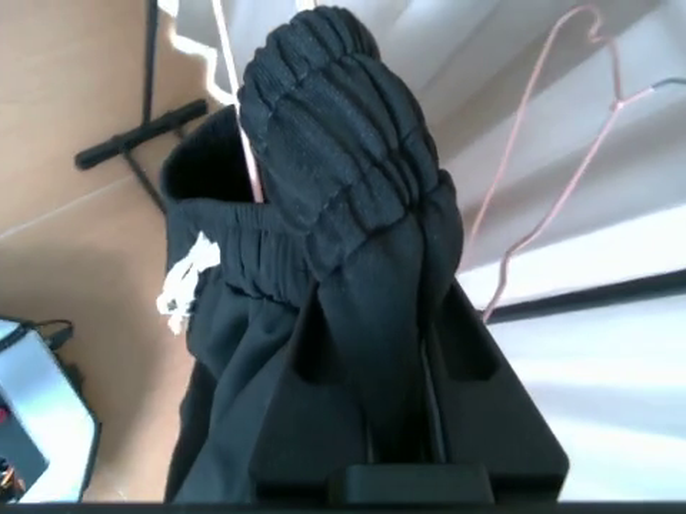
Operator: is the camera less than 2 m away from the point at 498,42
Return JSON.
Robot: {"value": true}
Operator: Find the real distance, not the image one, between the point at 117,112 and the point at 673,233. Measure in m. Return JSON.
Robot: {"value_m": 1.39}
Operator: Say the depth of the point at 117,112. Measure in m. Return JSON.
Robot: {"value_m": 1.34}
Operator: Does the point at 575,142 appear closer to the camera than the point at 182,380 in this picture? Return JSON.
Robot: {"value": true}
